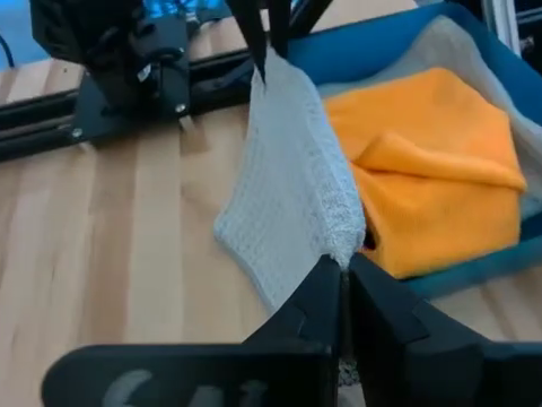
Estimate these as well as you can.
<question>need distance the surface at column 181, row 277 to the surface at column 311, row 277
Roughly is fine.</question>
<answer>23 centimeters.</answer>
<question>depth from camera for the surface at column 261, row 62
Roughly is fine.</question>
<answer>20 centimeters.</answer>
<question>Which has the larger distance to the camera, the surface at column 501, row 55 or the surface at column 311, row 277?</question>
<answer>The surface at column 501, row 55.</answer>
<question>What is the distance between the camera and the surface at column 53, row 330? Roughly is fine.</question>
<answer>29 centimeters.</answer>
